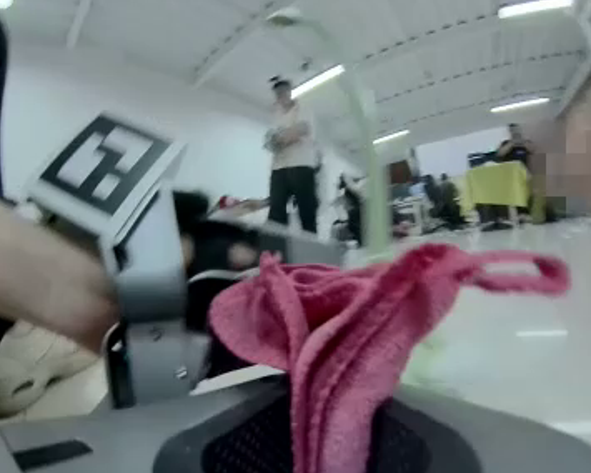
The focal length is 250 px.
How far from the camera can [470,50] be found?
9.698 ft

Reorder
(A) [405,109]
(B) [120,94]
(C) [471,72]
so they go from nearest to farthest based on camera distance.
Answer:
1. (B) [120,94]
2. (C) [471,72]
3. (A) [405,109]

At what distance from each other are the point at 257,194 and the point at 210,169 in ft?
2.900

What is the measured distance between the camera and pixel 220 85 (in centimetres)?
373.3

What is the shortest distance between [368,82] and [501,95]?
315.4cm

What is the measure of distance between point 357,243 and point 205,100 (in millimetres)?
3081

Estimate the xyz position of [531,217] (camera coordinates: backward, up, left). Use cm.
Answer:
(-233.0, 27.8, -288.9)

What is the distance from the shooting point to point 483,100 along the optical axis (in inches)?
171.80

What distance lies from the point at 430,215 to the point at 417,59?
2.773m

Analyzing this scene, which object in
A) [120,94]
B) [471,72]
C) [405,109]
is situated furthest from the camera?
[405,109]

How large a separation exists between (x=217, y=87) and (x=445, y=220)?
15.181 feet

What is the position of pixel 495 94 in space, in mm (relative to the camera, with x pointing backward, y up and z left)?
(-4041, 3149, -4185)

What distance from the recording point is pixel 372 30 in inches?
110.49

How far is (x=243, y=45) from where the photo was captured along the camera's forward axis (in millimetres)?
2856

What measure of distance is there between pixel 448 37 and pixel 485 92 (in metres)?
2.350

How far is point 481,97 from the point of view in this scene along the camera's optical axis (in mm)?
4241

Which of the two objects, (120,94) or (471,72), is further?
(471,72)

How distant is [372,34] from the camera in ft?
9.427

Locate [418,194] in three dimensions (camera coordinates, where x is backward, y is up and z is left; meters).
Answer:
(-5.049, 0.952, -2.664)

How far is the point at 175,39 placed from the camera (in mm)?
2621

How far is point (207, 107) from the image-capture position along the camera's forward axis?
3541 millimetres
